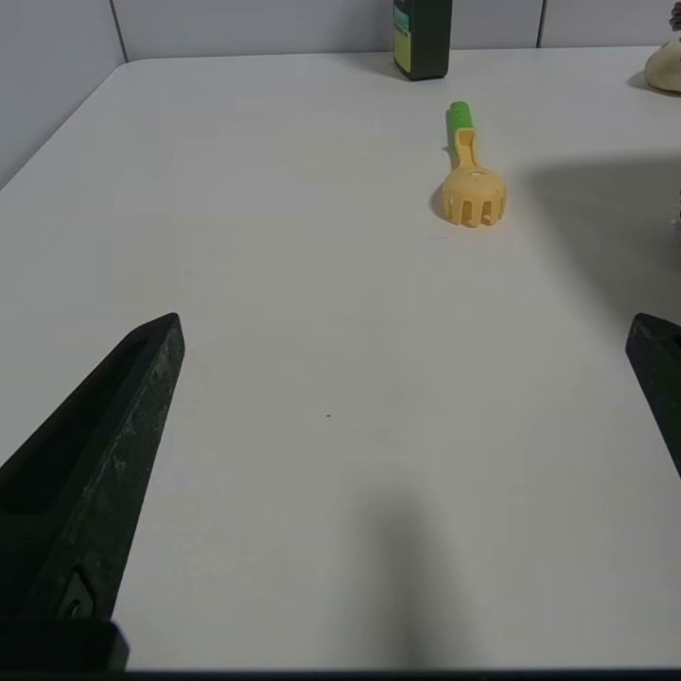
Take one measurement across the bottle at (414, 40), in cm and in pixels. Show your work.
True span ≈ 4.9 cm
Opposite edges: (393, 40), (449, 40)
Span in the image = 449 - 393 = 56 px
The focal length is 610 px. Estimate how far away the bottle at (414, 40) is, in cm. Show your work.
Distance from the camera = focal length * true span / span in the image = 610 * 4.9 / 56 = 53.4 cm
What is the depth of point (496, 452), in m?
0.242
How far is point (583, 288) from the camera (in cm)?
31.2
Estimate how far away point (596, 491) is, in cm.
22.9
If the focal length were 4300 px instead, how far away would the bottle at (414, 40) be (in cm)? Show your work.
Distance from the camera = focal length * true span / span in the image = 4300 * 4.9 / 56 = 376.2 cm
